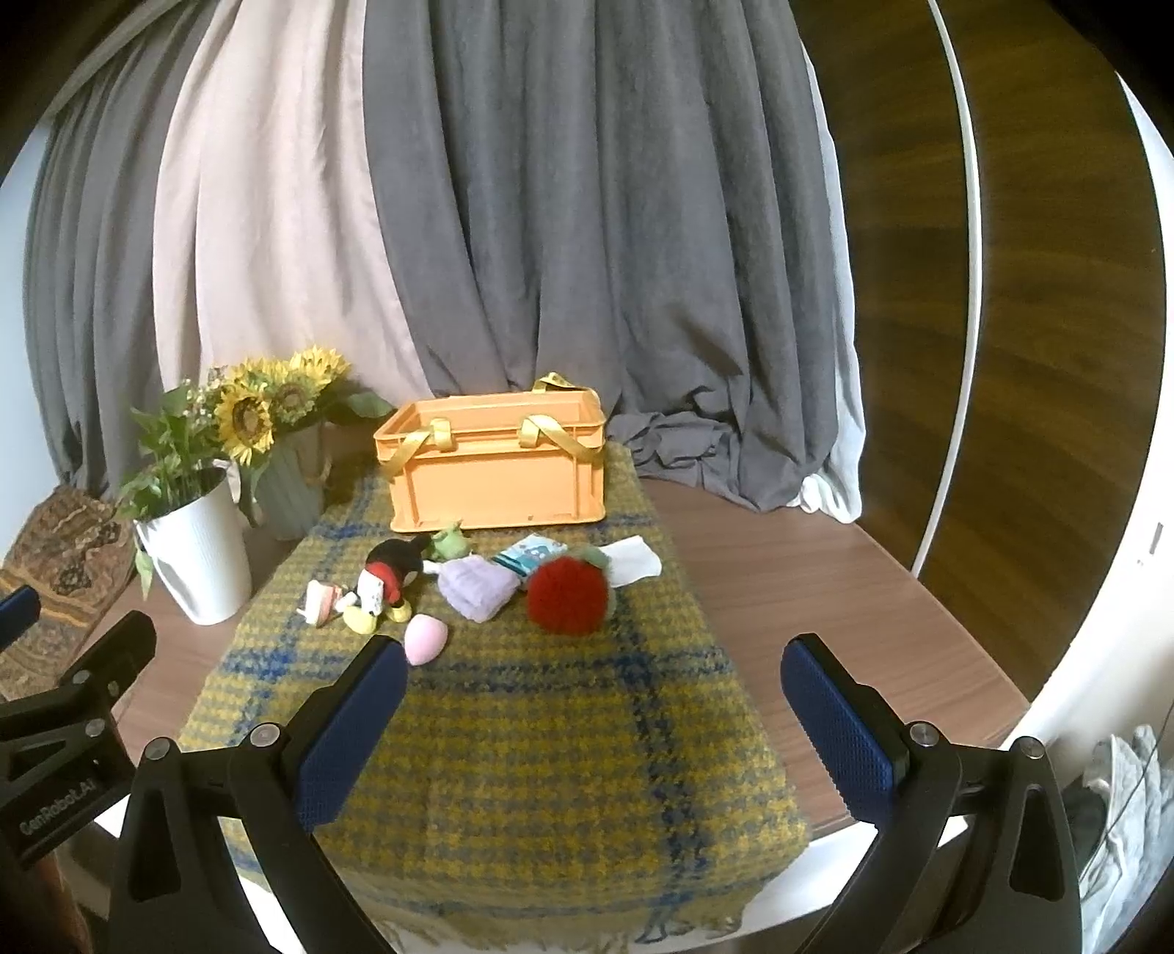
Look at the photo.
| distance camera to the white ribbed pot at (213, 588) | 36.9 cm. |
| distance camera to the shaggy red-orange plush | 40.0 cm. |
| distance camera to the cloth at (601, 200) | 53.2 cm. |
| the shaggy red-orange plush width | 7.5 cm. |
